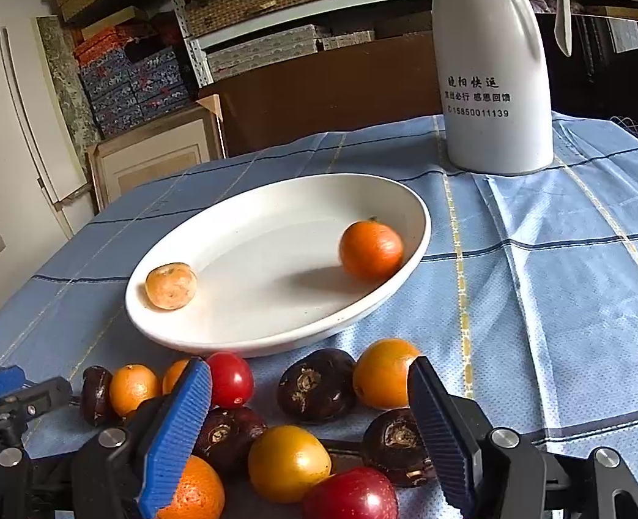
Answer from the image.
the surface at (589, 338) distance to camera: 7 in.
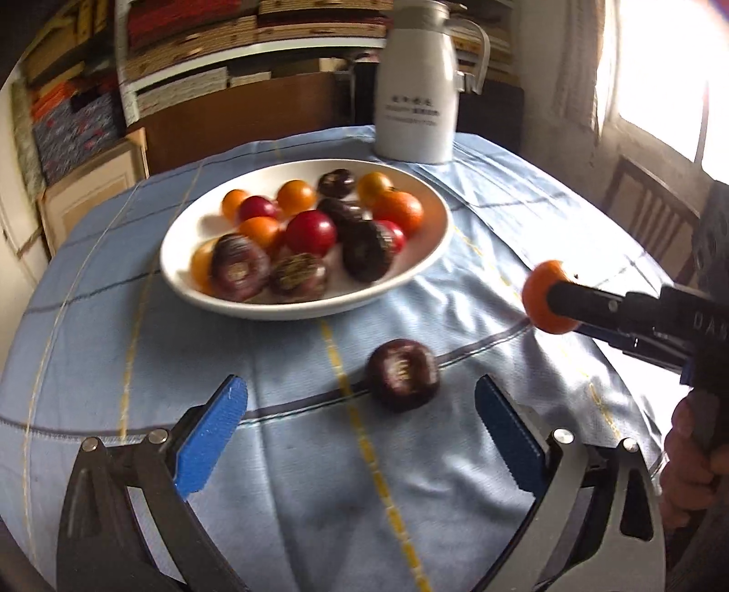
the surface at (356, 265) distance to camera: 7 in.
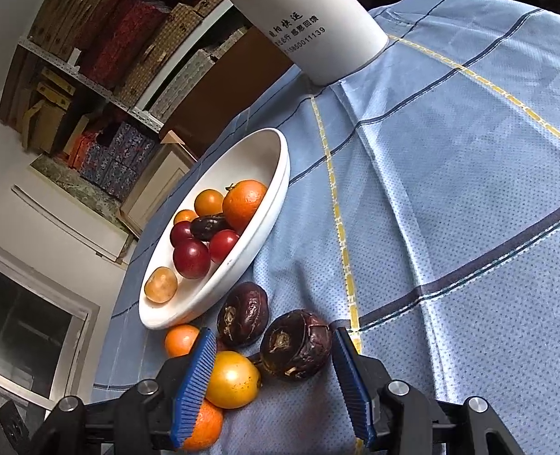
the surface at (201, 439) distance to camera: 5 in.
